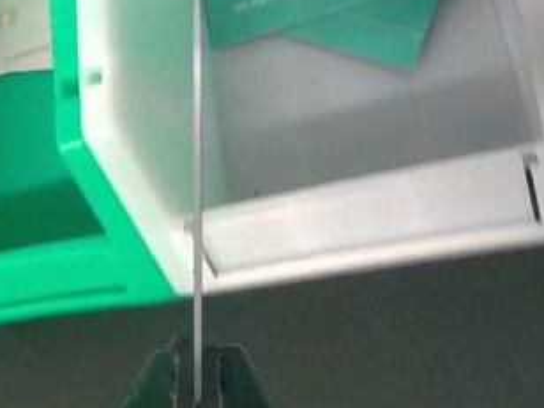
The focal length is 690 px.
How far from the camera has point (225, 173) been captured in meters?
0.249

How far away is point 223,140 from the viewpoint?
0.825ft

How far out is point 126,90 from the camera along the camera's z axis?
0.188 m

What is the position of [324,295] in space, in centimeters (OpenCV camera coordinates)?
(1.6, 2.9, 23.4)

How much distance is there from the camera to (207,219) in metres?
0.202

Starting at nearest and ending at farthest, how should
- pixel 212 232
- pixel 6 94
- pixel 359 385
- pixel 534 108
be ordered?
pixel 534 108, pixel 212 232, pixel 359 385, pixel 6 94

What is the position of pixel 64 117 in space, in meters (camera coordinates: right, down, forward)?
(-0.058, -0.024, 0.187)

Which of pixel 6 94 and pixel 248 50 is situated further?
pixel 6 94

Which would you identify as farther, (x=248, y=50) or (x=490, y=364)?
(x=248, y=50)

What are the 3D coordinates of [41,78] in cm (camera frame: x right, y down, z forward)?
(-10.1, -5.5, 28.9)

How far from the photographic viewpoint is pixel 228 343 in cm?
24.2

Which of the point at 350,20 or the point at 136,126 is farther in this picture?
the point at 350,20

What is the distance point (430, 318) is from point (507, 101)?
7.0cm

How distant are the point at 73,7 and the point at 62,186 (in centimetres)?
10.0

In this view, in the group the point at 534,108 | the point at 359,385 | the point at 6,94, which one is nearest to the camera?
the point at 534,108

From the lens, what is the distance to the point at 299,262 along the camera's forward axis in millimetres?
204

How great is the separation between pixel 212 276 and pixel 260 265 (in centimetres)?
1.6

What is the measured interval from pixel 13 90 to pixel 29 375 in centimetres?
12.2

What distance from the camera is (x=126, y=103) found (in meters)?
0.187

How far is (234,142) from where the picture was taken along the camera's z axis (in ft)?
0.820

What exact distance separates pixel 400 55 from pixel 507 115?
0.038 m

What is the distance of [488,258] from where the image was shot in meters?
0.218

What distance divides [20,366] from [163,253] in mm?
107
